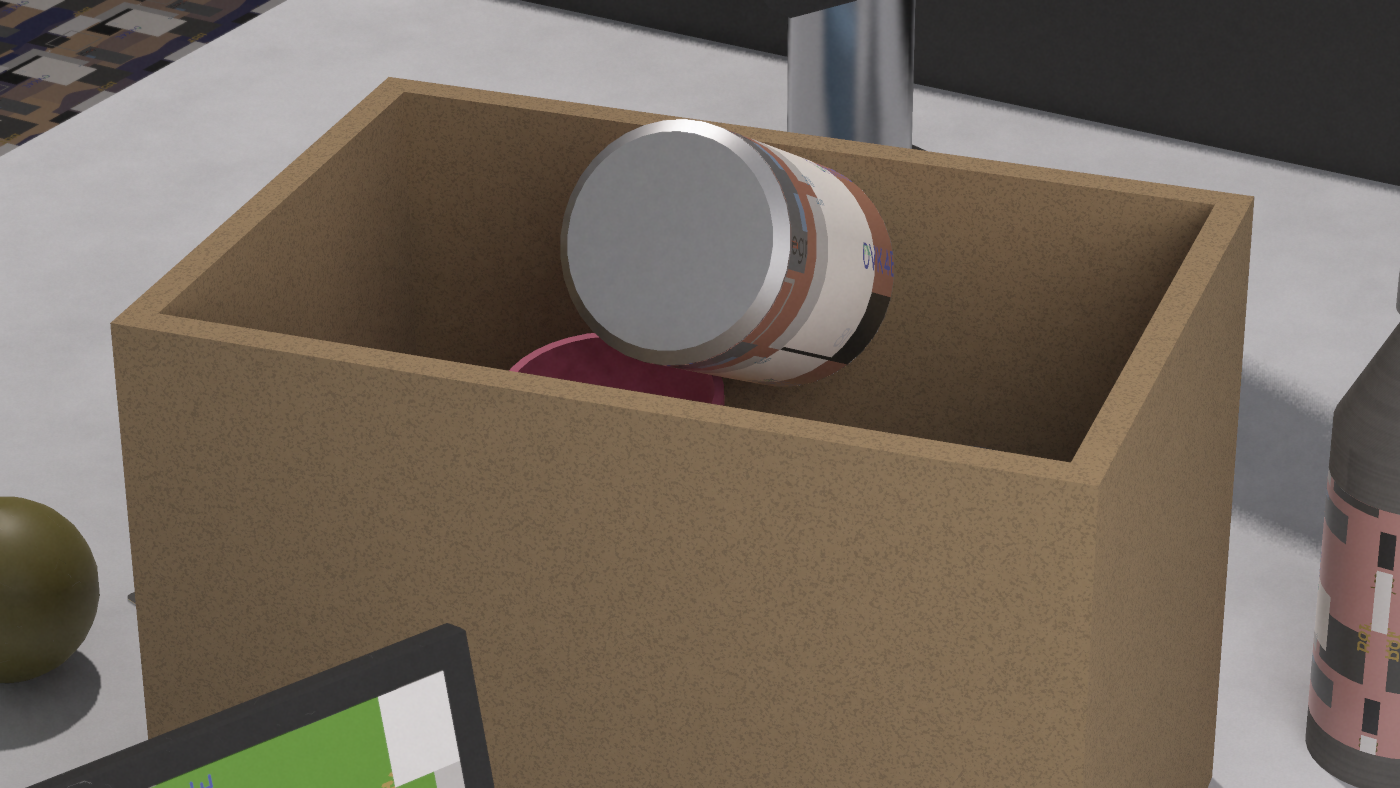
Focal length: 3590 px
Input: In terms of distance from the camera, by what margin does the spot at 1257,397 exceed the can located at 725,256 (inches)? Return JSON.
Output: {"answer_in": 17}
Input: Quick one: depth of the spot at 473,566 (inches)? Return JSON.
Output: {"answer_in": 41}
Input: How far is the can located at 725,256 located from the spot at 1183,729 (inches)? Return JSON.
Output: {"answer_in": 9}
